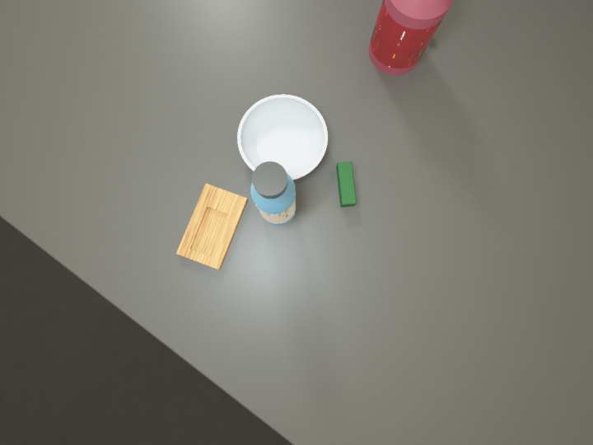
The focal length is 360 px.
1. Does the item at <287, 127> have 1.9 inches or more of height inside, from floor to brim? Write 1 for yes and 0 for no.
0
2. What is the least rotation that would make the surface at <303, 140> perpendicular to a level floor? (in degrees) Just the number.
90
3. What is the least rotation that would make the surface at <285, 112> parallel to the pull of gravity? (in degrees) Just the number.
50
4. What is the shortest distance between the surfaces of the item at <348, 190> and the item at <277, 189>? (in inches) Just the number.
2.1
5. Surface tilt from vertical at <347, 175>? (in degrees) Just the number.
90
